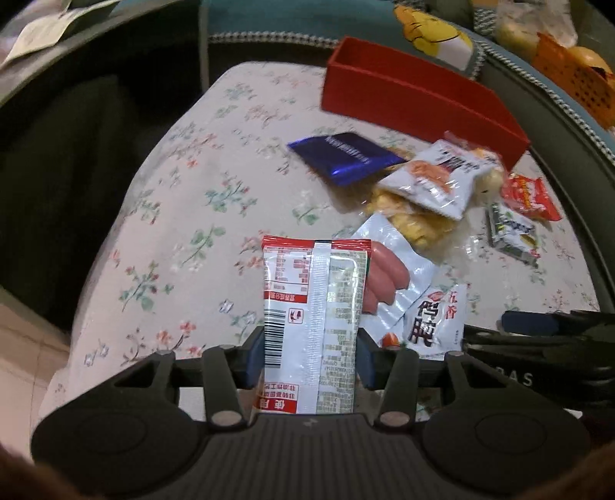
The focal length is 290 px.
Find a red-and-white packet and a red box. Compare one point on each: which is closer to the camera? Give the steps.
Red-and-white packet: at (314, 282), depth ≈ 15.2 cm
Red box: at (376, 84), depth ≈ 27.4 cm
Depths: 15.2 < 27.4
Answer: red-and-white packet
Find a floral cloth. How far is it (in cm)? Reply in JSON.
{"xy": [176, 276], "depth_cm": 19.2}
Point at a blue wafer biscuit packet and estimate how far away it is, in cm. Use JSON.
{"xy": [346, 157], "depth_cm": 24.4}
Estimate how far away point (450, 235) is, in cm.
25.1
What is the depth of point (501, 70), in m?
0.470
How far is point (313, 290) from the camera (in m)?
0.151
